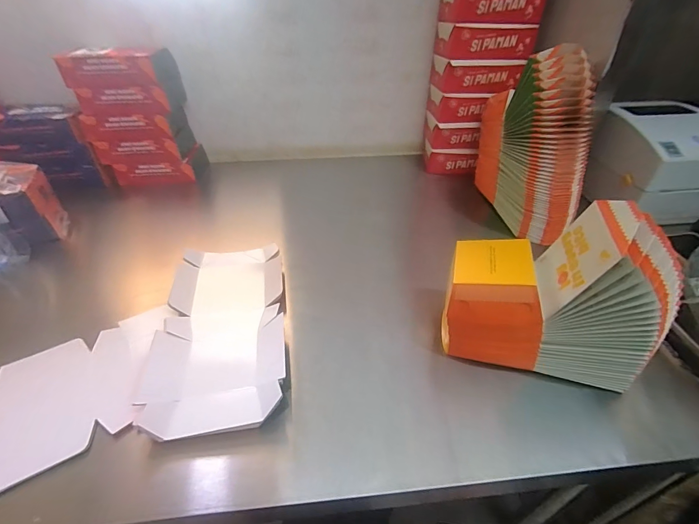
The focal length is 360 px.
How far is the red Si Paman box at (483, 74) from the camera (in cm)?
80.4
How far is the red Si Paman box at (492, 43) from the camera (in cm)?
76.3
